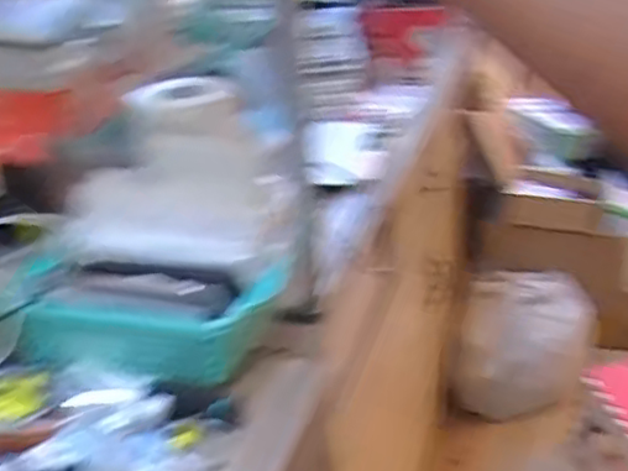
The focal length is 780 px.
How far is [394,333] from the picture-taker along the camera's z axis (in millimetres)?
1371

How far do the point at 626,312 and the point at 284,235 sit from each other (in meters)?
1.206

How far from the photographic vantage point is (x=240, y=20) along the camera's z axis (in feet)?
3.543

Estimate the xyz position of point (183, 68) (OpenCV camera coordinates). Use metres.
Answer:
(-0.196, -0.251, 1.198)

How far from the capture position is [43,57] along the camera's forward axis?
777 millimetres

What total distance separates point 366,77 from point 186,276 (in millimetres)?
611

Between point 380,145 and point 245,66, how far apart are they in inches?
9.64

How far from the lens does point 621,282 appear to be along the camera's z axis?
5.362 feet

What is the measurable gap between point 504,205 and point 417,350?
0.441m

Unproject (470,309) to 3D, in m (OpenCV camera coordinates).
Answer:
(0.324, 0.154, 1.590)

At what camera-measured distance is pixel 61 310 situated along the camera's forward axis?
2.119 feet

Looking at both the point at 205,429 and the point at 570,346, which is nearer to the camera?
the point at 205,429

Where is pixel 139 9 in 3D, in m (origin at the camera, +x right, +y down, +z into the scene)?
(-0.220, -0.285, 1.010)

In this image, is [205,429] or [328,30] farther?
[328,30]

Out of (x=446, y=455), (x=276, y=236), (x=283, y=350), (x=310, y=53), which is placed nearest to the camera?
(x=276, y=236)

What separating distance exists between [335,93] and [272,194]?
491mm

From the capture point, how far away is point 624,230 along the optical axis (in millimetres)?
1628

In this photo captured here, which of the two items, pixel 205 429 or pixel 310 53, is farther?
pixel 310 53

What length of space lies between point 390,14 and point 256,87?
0.315m

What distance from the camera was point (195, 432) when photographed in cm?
60.1

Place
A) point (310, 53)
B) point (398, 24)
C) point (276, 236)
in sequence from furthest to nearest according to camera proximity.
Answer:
point (398, 24) > point (310, 53) > point (276, 236)

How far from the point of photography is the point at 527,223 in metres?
1.666

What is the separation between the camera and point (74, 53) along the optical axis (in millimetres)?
779
